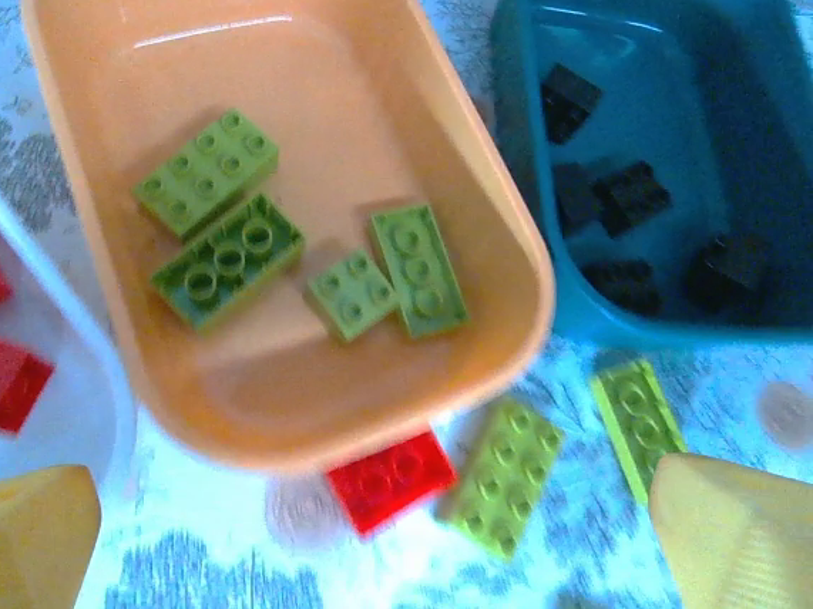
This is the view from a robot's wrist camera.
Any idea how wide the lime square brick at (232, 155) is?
Measured across, the lime square brick at (232, 155) comes to 3.4cm.
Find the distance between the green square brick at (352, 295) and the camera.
Relative to the camera, the green square brick at (352, 295) sits at a depth of 24.8cm.
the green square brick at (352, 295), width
The green square brick at (352, 295) is roughly 3.3cm across.
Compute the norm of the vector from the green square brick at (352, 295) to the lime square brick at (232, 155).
A straight line from the green square brick at (352, 295) to the lime square brick at (232, 155) would be 8.4cm long.
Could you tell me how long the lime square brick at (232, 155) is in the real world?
At its longest, the lime square brick at (232, 155) measures roughly 6.2cm.
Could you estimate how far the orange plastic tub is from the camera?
The depth of the orange plastic tub is 28.3cm.
